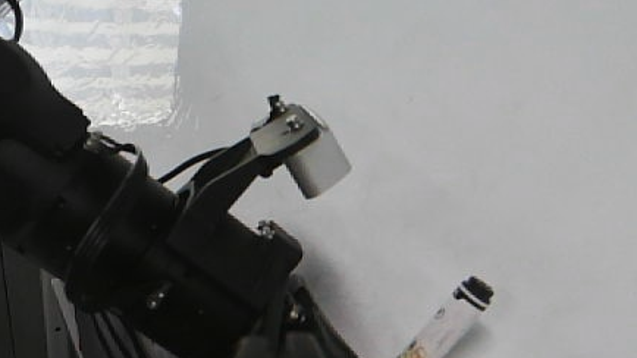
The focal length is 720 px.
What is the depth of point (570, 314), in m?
0.33
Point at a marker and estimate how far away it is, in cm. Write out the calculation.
Position in the image: (443, 333)
Edge pixels: (422, 329), (448, 352)
Size in the image = √((448 − 422)² + (352 − 329)²) = 35 px
Real size ≈ 1.6 cm
Depth = focal length × real size / size in the image = 720 × 1.6 / 35 = 32.9 cm
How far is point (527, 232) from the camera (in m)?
0.36
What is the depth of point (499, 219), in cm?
37.1
